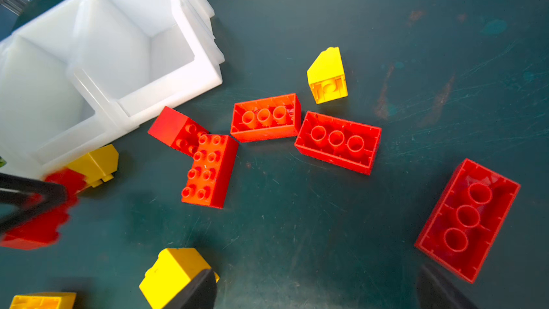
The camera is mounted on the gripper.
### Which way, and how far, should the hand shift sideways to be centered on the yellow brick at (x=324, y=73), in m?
Approximately 0.018 meters right.

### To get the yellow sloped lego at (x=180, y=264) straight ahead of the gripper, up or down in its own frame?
The gripper should go down.

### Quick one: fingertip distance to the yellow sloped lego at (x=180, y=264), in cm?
12.5 centimeters.

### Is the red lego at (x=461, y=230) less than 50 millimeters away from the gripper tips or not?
No

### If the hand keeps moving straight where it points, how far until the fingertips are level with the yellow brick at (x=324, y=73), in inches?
5.5 inches from the fingertips.

